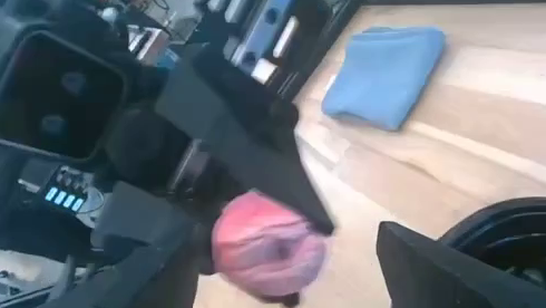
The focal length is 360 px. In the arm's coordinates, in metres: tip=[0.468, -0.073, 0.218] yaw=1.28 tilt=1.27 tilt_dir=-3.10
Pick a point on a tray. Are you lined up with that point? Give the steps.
Tray: at (532, 240)
Spot straight below the gripper: (299, 239)
Gap right in the image ≈ 0.037 m
Gap up in the image ≈ 0.074 m
Image right, in the arm's axes = (cos(yaw), sin(yaw)) = (cos(1.28), sin(1.28)) = (0.287, 0.958)
Image up, in the arm's axes = (-sin(yaw), cos(yaw)) = (-0.958, 0.287)
Move = gap right * image right + gap up * image up = 0.037 * (0.287, 0.958) + 0.074 * (-0.958, 0.287) = (-0.060, 0.057) m
Target = tip + move = (0.468, -0.073) + (-0.060, 0.057) = (0.408, -0.016) m
Length of the move = sqrt((-0.060)^2 + 0.057^2) = 0.083 m
Lined up (within 0.02 m)? 0.083 >= 0.02, so no
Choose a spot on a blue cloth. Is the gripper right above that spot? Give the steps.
Blue cloth: at (387, 60)
Spot straight below the gripper: (299, 239)
Gap right in the image ≈ 0.005 m
Gap up in the image ≈ 0.339 m
Image right, in the arm's axes = (cos(yaw), sin(yaw)) = (cos(1.28), sin(1.28)) = (0.287, 0.958)
Image up, in the arm's axes = (-sin(yaw), cos(yaw)) = (-0.958, 0.287)
Move = gap right * image right + gap up * image up = 0.005 * (0.287, 0.958) + 0.339 * (-0.958, 0.287) = (-0.323, 0.102) m
Target = tip + move = (0.468, -0.073) + (-0.323, 0.102) = (0.145, 0.029) m
Length of the move = sqrt((-0.323)^2 + 0.102^2) = 0.339 m
Lined up (within 0.02 m)? 0.339 >= 0.02, so no
